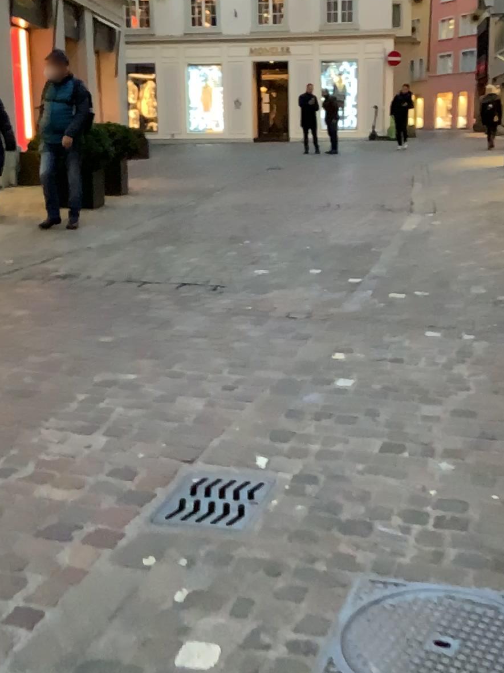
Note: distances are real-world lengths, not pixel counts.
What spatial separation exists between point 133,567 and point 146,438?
2.91 ft

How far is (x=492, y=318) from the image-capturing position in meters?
4.85

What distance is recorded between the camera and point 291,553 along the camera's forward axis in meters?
2.54

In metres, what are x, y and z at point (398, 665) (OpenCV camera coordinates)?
(0.32, 0.71, 2.03)

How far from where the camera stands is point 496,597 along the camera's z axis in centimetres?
227

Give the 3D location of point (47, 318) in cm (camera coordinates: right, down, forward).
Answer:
(-111, -10, 499)

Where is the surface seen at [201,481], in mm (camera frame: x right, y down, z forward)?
(-164, 470, 3005)

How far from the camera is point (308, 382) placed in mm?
3913

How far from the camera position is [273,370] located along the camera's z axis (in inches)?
161

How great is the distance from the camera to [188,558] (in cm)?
254

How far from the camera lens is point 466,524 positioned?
2.65 metres

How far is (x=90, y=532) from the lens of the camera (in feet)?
8.78

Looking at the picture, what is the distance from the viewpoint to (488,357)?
13.8ft
